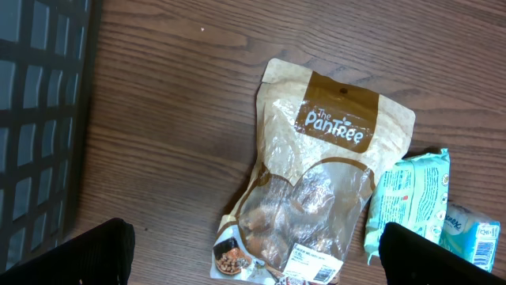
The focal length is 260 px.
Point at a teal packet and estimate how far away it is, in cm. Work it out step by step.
Pixel: (409, 195)
Opposite edges: (370, 203), (446, 209)
Size in pixels = √((446 - 370)² + (209 - 203)²) = 76 px
Actual size ≈ 7.7 cm
Distance = focal length · actual size / size in pixels = 260 · 7.7 / 76 = 26.3 cm
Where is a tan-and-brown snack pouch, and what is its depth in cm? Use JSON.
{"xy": [334, 130], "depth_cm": 23.2}
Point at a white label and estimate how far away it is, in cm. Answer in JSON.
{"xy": [313, 266], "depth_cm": 24.8}
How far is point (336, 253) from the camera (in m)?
0.245
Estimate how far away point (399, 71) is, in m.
0.261
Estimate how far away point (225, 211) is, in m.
0.275
